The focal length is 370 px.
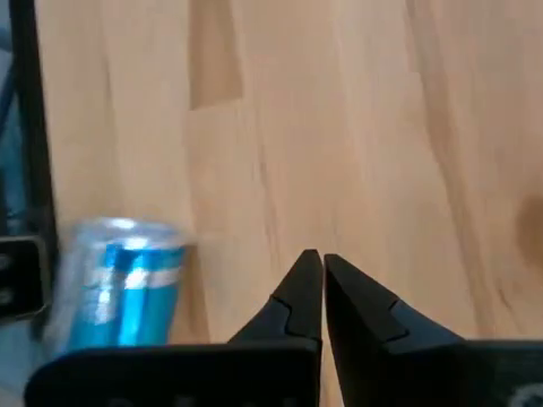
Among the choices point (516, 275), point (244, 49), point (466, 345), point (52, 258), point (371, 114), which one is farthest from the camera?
point (52, 258)

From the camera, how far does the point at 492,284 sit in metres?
0.140

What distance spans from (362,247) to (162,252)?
0.094m

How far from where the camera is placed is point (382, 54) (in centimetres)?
16.1

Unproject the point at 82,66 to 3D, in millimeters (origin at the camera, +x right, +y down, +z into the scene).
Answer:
(-113, -82, 225)

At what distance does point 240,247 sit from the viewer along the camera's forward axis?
18.1 centimetres

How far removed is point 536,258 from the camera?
13.5cm

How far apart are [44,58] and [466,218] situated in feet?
0.848

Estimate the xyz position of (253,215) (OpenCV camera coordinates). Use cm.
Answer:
(-0.8, 0.6, 17.9)

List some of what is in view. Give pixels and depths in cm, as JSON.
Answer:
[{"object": "can", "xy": [119, 296], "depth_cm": 17.5}]

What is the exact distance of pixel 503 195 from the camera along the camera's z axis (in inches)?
5.52

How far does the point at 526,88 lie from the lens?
13.9 centimetres

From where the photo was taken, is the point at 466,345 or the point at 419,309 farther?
the point at 419,309

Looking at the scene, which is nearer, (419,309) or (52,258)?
(419,309)

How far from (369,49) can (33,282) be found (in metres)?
0.199

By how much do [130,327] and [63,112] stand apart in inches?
5.48

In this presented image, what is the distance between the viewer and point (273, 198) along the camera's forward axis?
0.176 meters

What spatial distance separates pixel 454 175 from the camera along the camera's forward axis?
147 millimetres
